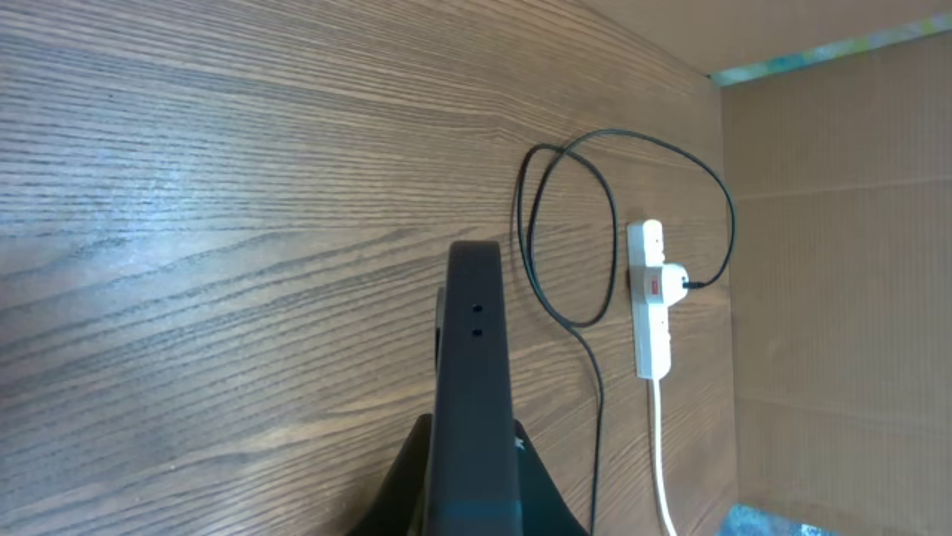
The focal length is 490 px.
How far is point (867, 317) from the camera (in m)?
0.78
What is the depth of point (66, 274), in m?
0.23
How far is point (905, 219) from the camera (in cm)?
74.0
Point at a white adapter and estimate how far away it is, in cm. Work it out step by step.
Position in the image: (659, 277)
Edge pixels: (655, 220), (665, 373)
Apparent span = √((665 − 655)² + (373 − 220)²) = 153 px
Real span ≈ 20.4 cm
Distance from the camera = focal length × real span ÷ apparent span = 490 × 20.4 ÷ 153 = 65.3 cm
